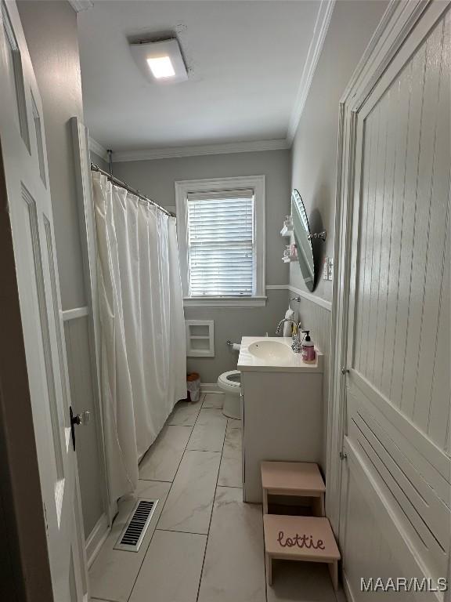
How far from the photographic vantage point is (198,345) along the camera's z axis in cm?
300

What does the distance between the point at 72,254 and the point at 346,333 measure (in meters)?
1.29

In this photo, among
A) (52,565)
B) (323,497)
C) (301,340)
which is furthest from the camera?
(301,340)

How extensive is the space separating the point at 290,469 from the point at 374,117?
1709 mm

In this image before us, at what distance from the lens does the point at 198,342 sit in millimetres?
3002

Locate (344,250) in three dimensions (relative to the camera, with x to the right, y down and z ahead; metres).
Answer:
(0.51, -0.21, 1.10)

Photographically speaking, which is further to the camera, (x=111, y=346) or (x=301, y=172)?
(x=301, y=172)

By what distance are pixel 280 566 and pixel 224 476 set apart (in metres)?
0.61

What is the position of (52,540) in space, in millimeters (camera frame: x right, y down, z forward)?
(-304, 421, 457)

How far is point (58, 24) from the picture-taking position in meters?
1.14

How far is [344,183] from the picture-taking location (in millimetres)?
1116

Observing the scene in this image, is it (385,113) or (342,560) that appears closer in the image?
(385,113)

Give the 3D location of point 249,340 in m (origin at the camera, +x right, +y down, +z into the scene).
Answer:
(0.19, 0.31, 2.07)

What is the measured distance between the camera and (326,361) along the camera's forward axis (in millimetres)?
1426

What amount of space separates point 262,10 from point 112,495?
269 cm

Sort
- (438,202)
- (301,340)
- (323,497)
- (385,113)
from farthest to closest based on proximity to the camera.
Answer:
(301,340) → (323,497) → (385,113) → (438,202)

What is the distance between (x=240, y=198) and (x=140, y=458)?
2574 mm

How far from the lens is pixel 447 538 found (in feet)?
1.76

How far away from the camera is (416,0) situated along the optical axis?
24.3 inches

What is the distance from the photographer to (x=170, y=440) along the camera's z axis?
7.18ft

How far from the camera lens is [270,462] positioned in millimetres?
1552

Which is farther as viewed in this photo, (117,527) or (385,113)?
(117,527)

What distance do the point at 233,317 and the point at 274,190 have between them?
1420 mm
